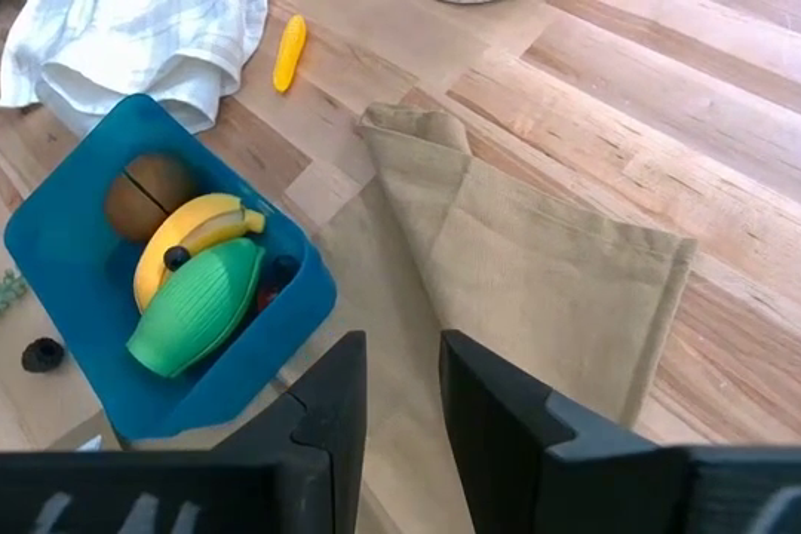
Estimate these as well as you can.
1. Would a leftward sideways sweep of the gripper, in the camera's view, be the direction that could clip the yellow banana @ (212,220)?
yes
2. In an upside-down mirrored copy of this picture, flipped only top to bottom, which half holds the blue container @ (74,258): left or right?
left
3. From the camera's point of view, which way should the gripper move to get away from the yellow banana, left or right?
right
